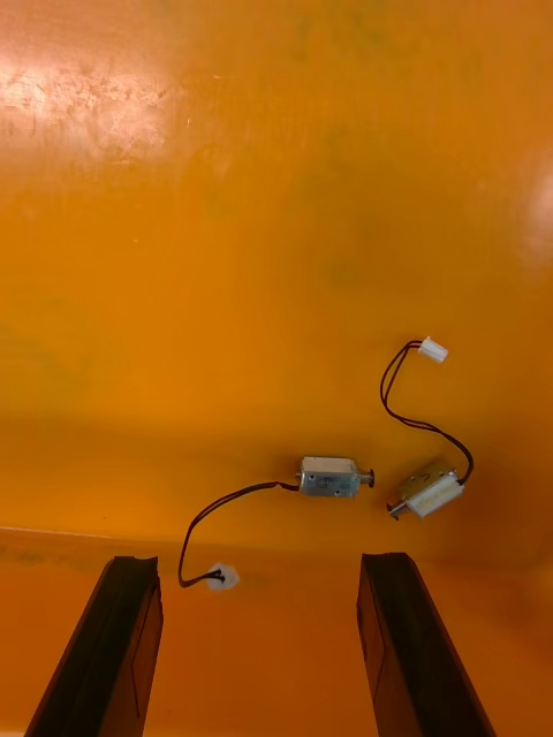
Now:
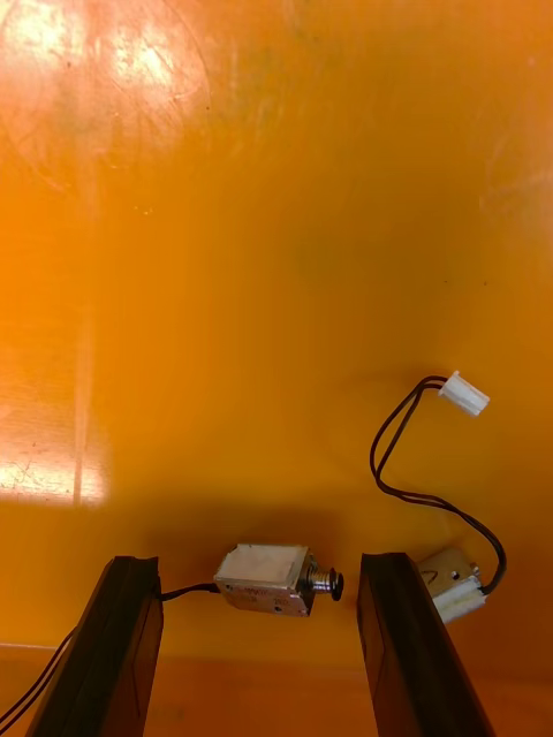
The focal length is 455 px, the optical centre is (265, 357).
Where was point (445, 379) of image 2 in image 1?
[421, 341]
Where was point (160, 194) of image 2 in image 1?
[254, 243]
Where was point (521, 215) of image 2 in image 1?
[455, 243]
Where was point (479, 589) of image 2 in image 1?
[457, 481]
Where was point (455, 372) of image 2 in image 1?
[427, 337]
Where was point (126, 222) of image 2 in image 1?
[235, 259]
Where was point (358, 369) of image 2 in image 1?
[368, 337]
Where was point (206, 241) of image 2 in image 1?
[279, 267]
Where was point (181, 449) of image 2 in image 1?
[263, 394]
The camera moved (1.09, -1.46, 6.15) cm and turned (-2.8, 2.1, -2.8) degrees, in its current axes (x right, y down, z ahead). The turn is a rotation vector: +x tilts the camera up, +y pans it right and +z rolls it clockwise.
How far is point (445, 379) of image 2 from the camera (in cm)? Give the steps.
Same point in image 1: (421, 341)
Lens distortion: small
With the camera's turn undone = (421, 341) rotated by (2.8, -2.1, 2.8) degrees = (404, 326)
Shift in y = 326 - 379 = -53 px
Pixels from centre = 326 - 357 = -31 px
Depth = (focal length · move down - pixels from centre · move ahead) / shift = (455 · (-1.46) - (-31) · 6.15) / (-53) = (-664.3 - (-190.65)) / (-53) = -473.65 / (-53) = 8.9 cm
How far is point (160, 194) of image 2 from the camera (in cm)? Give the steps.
Same point in image 1: (254, 243)
Lens distortion: small
With the camera's turn undone = (254, 243) rotated by (2.8, -2.1, 2.8) degrees = (243, 218)
Shift in x = 243 - 160 = 83 px
Pixels from centre = 243 - 265 = -22 px
Depth = (focal length · move right - pixels from centre · move ahead) / shift = (455 · 1.09 - (-22) · 6.15) / 83 = (495.95 - (-135.3)) / 83 = 631.25 / 83 = 7.6 cm
